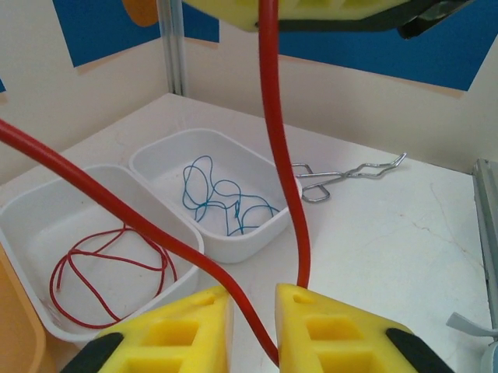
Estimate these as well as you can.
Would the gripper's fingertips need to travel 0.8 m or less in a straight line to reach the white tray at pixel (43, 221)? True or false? true
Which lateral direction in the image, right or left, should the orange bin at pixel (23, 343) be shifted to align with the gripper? right
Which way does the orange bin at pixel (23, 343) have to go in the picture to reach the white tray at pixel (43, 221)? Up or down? up
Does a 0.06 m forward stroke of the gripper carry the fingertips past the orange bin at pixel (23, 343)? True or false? false
